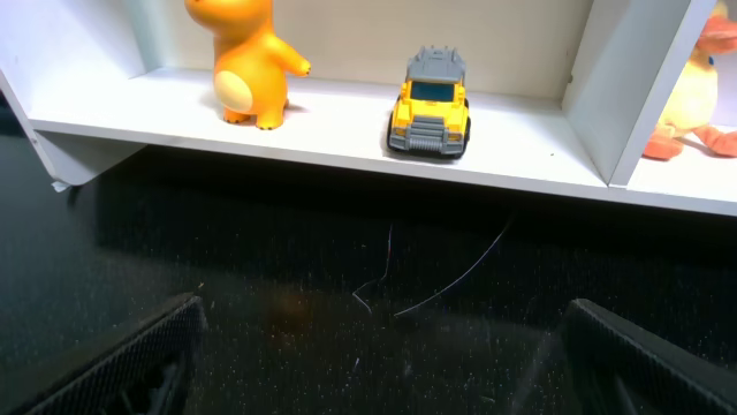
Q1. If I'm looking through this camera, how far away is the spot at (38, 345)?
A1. Maybe 262 mm.

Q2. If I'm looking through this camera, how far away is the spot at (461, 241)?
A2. Maybe 359 mm.

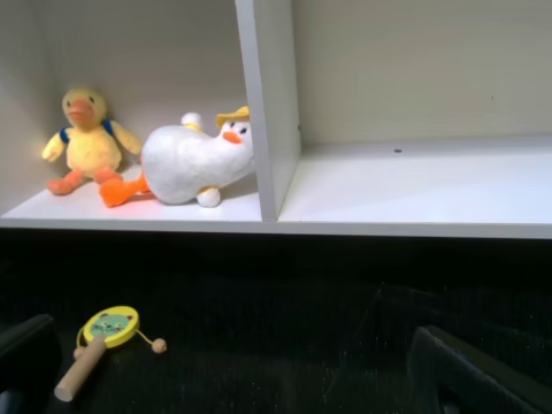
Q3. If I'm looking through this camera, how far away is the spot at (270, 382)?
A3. Maybe 287 mm.

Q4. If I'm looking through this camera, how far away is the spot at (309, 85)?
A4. Maybe 464 mm.

